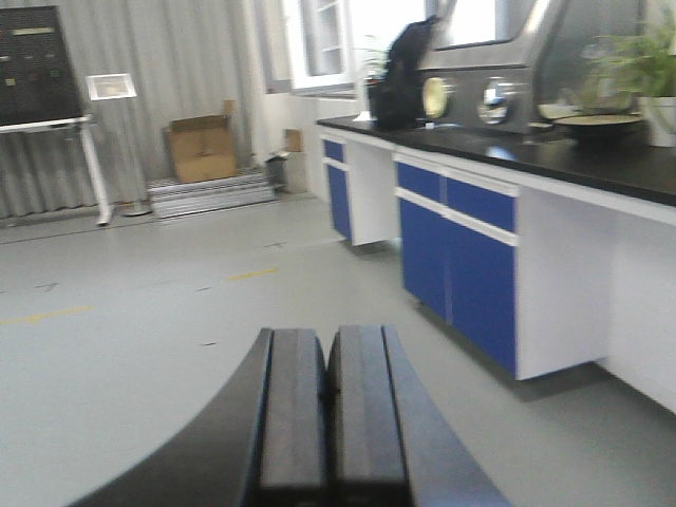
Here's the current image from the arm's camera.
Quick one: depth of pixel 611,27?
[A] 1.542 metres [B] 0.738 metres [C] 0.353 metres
A
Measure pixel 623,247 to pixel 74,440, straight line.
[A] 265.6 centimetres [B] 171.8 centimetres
B
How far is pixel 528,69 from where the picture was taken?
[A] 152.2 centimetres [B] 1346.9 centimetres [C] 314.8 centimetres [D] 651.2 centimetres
A
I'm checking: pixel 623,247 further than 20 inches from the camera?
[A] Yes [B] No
A
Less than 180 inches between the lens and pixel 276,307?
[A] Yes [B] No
A
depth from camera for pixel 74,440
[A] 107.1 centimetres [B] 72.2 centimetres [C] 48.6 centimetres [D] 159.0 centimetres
D
